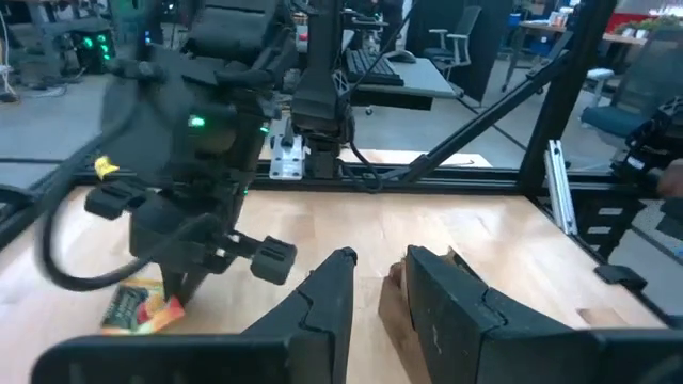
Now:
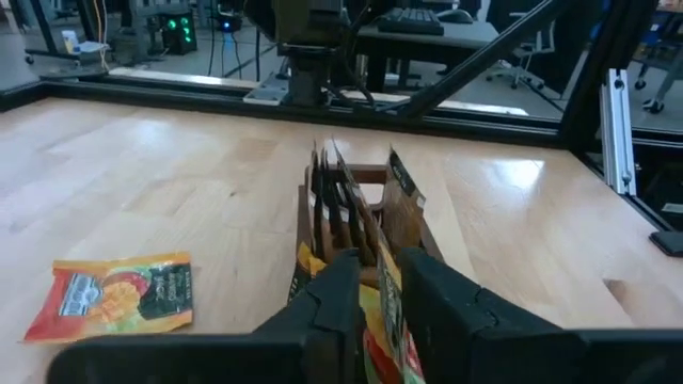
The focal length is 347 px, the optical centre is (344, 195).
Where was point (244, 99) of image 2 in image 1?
[270, 176]
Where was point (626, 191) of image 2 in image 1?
[571, 231]
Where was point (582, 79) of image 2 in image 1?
[531, 145]
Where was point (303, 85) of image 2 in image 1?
[324, 163]
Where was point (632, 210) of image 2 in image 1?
[577, 248]
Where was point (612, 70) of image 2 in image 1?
[550, 141]
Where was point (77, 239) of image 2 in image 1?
hidden
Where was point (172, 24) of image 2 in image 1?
[88, 42]
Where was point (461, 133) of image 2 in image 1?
[447, 190]
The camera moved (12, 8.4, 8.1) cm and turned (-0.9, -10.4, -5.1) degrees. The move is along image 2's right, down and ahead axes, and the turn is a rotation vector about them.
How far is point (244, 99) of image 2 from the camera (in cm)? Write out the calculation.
In image 1: (270, 176)
Lens distortion: small
With the camera's turn undone = (270, 176) rotated by (0.9, 10.4, 5.1) degrees = (336, 167)
Parallax in x = 336 - 244 = 92 px
Pixels from centre = 336 - 344 = -8 px
Depth = (focal length * move right - pixels from centre * move ahead) / parallax = (347 * 12 - (-8) * 8.1) / 92 = (4164 - (-64.8)) / 92 = 4228.8 / 92 = 46.0 cm
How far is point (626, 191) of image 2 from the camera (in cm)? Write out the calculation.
In image 1: (571, 231)
Lens distortion: small
With the camera's turn undone = (571, 231) rotated by (0.9, 10.4, 5.1) degrees = (669, 257)
Parallax in y = 257 - 191 = 66 px
Pixels from centre = 257 - 195 = 62 px
Depth = (focal length * move down - pixels from centre * move ahead) / parallax = (347 * 8.4 - 62 * 8.1) / 66 = (2914.8 - 502.2) / 66 = 2412.6 / 66 = 36.6 cm
